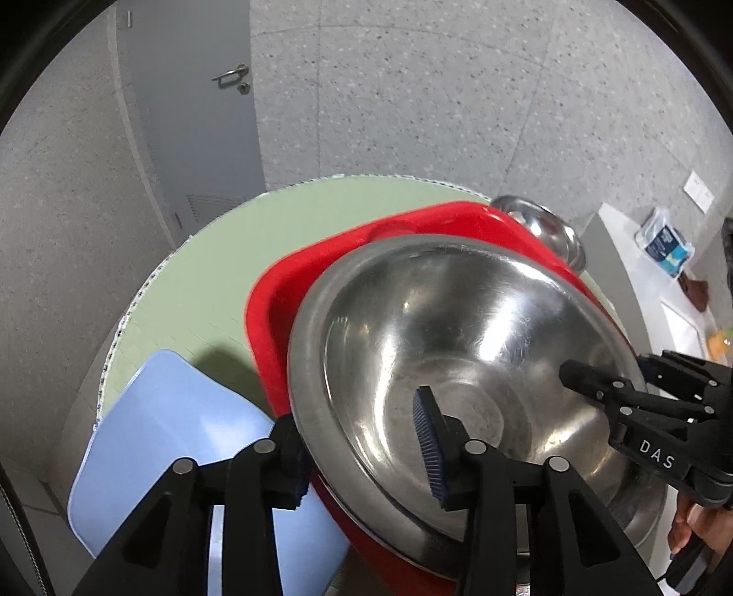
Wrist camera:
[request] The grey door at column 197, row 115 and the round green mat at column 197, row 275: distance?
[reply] Around 1098 millimetres.
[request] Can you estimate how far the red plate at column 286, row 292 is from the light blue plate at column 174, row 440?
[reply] Around 153 millimetres.
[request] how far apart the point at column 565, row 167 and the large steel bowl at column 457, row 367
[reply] Around 781 millimetres.
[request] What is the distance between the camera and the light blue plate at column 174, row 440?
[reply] Around 177 millimetres.
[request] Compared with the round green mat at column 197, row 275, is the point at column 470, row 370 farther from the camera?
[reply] Nope.
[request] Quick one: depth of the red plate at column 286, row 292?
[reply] Around 201 millimetres.
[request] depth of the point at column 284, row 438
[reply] Around 85 millimetres.
